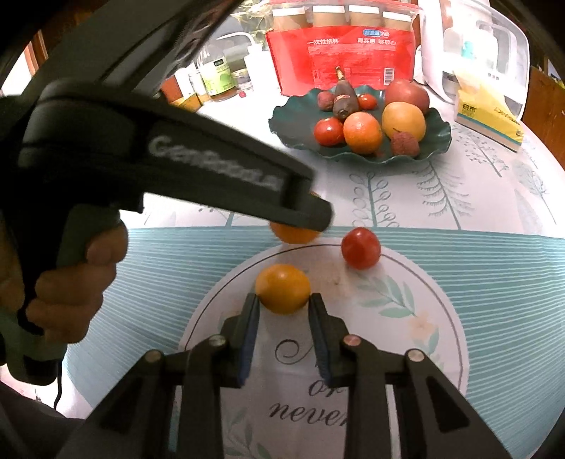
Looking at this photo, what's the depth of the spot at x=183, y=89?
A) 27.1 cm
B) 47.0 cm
B
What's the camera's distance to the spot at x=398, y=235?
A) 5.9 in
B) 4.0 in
A
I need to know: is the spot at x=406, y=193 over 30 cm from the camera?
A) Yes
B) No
B
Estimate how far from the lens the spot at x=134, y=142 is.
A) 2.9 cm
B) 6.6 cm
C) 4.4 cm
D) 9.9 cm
A
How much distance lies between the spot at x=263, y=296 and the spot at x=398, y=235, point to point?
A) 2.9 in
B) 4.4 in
B
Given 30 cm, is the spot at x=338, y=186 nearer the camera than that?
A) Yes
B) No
A
